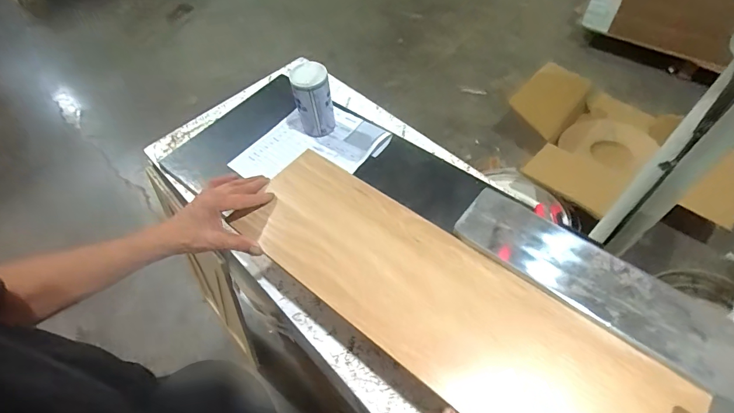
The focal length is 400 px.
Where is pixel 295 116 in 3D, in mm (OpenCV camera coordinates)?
(-151, -190, 838)

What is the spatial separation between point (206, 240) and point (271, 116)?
38.2cm

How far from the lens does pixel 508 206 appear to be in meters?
0.54

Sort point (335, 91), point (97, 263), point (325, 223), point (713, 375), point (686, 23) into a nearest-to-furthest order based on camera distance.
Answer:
point (713, 375)
point (97, 263)
point (325, 223)
point (335, 91)
point (686, 23)

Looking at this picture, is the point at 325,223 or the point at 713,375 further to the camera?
the point at 325,223

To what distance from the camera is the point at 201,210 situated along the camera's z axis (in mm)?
547

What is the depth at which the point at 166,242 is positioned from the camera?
526 millimetres

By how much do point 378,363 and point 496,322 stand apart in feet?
0.57

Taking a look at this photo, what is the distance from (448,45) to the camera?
2062mm

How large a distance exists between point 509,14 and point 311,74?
1628mm

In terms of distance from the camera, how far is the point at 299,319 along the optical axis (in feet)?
1.96

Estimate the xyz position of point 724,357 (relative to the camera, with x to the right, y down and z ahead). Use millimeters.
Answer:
(370, 156, 410)

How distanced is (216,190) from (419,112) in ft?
5.77

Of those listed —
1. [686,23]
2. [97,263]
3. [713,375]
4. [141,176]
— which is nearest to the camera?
[713,375]

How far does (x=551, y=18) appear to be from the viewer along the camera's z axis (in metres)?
2.00

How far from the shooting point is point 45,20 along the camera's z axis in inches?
83.42

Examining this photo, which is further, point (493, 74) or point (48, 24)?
point (48, 24)

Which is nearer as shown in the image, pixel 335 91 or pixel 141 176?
pixel 335 91

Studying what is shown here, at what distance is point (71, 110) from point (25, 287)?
2.33m

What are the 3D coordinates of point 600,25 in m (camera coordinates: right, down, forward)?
(1.116, -0.863, 1.899)

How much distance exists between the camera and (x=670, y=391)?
1.342 feet

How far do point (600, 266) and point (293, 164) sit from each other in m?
0.46

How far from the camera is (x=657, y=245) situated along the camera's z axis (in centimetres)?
138.0
